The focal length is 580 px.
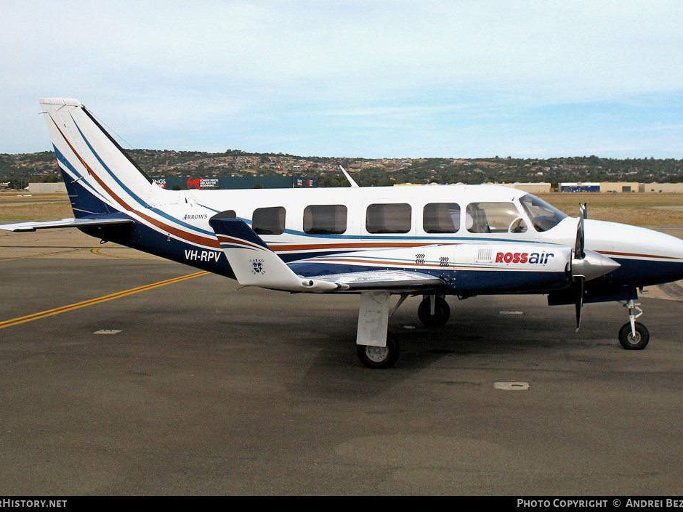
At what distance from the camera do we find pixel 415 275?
879cm

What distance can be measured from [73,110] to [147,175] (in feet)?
6.36

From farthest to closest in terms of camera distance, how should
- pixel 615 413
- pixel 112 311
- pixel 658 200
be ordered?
pixel 658 200 > pixel 112 311 > pixel 615 413

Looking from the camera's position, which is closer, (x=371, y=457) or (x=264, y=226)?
(x=371, y=457)

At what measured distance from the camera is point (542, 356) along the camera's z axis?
9.10 metres

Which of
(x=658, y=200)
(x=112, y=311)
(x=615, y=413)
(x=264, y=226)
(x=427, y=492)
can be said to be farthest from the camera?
(x=658, y=200)

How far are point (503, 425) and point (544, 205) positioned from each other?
4.84 meters

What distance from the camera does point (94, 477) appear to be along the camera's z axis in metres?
5.30

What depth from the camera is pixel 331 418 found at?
22.0 ft

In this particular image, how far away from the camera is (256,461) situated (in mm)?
5579

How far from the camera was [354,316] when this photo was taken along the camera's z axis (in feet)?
40.6

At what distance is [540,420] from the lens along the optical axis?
255 inches

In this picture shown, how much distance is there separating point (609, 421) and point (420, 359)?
3.26 meters

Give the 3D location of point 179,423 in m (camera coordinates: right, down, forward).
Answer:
(-1.85, 1.91, 6.65)

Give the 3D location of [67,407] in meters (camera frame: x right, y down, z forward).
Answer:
(-3.38, 1.87, 7.23)

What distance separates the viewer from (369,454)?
5722 mm

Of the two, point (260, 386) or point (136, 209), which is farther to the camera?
point (136, 209)

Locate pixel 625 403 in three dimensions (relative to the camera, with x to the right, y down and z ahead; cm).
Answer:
(342, 178, 693)

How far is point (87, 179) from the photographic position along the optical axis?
1212 cm

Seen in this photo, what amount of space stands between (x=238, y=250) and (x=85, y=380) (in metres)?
2.89

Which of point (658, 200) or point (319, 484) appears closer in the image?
point (319, 484)

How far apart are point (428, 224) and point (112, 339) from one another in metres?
6.08

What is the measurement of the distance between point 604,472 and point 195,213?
8.43 m
